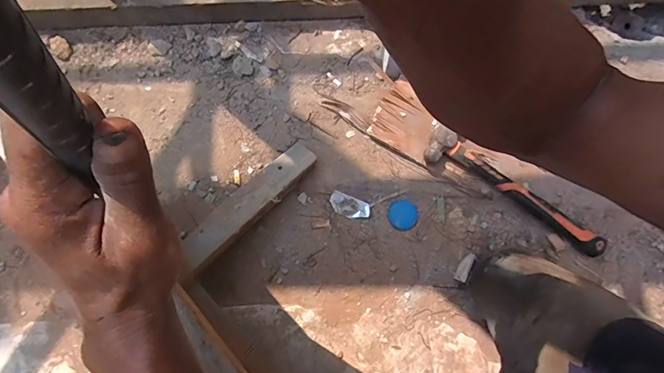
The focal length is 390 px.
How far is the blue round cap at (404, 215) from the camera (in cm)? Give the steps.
Edges: (403, 199), (403, 231)
Actual size ~ 6.1 cm
Size in the image = 231 - 199 = 32 px
Distance = focal length * actual size / size in the image = 390 * 6.1 / 32 = 74.3 cm
